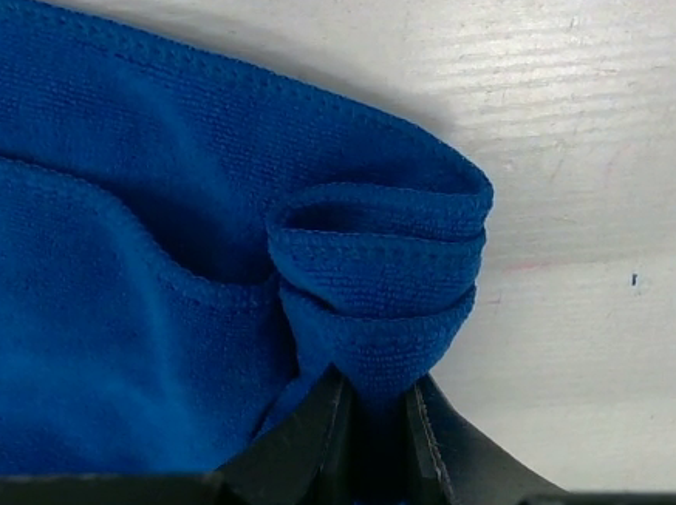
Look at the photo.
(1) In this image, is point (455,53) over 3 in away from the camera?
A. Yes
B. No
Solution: A
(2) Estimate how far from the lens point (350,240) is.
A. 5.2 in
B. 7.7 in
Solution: A
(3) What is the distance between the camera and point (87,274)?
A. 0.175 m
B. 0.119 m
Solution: A
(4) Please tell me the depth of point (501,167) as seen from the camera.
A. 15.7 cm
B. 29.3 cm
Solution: A
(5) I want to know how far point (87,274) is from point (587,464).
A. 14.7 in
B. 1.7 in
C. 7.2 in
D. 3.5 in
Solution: C
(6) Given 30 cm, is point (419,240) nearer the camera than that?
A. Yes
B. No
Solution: A
